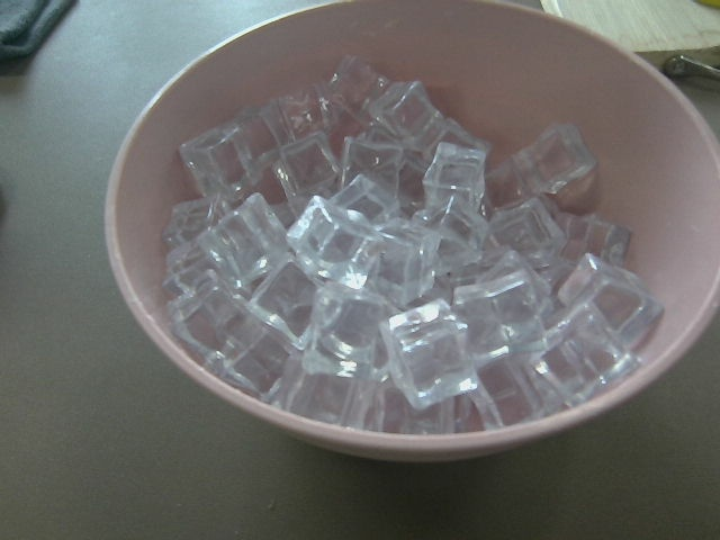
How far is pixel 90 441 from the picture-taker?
0.737ft

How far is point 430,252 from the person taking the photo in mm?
192

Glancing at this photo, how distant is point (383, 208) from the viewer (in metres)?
0.208

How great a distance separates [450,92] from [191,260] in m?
0.149

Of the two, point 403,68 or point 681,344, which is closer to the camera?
point 681,344

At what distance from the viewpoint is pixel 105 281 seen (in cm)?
27.3

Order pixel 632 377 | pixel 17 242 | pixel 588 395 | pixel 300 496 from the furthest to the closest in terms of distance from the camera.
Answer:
pixel 17 242
pixel 300 496
pixel 588 395
pixel 632 377

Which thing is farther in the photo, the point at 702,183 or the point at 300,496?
the point at 300,496

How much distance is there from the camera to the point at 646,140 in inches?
7.99

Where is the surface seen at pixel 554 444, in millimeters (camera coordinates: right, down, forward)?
(79, 71, 215)

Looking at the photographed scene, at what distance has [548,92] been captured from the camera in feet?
0.767

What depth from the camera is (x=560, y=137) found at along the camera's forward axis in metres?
0.230

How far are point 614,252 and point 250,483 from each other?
17.0 cm

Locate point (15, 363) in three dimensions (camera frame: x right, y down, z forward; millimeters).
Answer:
(-164, 43, 247)

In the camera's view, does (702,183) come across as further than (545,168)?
No

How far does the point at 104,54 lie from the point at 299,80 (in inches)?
9.51

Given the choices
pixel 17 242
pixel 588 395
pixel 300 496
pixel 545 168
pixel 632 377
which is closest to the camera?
pixel 632 377

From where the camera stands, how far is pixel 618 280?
0.166 meters

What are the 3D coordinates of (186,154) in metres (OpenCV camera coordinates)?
(-0.069, -0.047, 0.208)

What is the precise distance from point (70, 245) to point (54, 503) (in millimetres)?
138

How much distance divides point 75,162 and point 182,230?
177 mm

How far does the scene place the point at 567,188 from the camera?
0.752 ft

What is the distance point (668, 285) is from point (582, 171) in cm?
7.3
